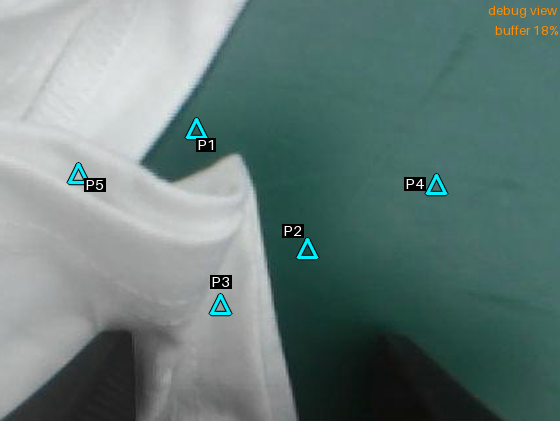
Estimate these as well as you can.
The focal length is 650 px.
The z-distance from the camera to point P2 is 12.4 cm.
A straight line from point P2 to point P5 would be 4.5 cm long.
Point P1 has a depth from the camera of 12.2 cm.
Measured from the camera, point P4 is 12.4 cm away.
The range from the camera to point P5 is 11.4 cm.
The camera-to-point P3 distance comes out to 12.1 cm.
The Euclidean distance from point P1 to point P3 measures 3.3 cm.
